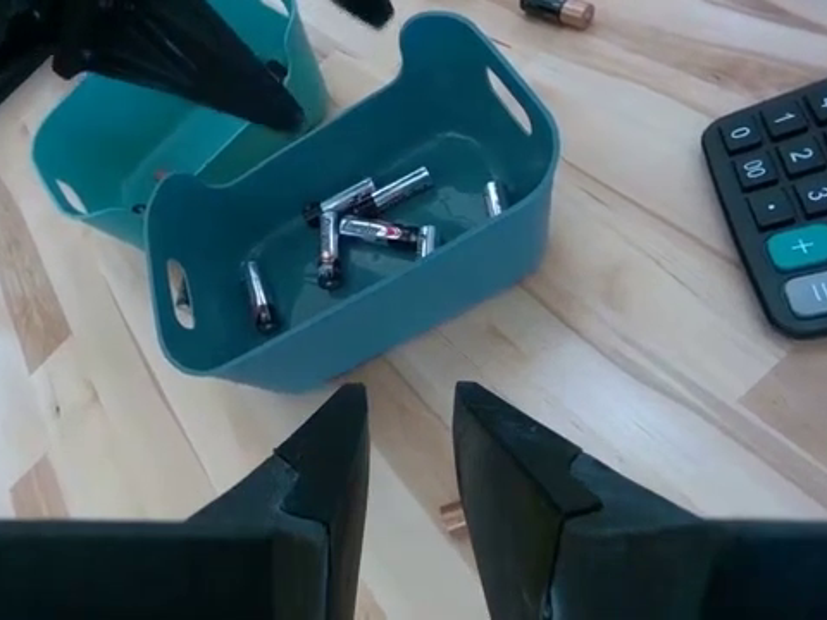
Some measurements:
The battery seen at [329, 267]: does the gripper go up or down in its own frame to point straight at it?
Down

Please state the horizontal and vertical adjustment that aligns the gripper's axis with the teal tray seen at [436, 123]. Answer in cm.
4.0 cm right; 4.6 cm up

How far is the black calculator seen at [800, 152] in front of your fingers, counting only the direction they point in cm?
About 15.6 cm

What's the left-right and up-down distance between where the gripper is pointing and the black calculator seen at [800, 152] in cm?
18.4 cm right; 3.8 cm up

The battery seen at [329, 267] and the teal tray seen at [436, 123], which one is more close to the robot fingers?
The battery

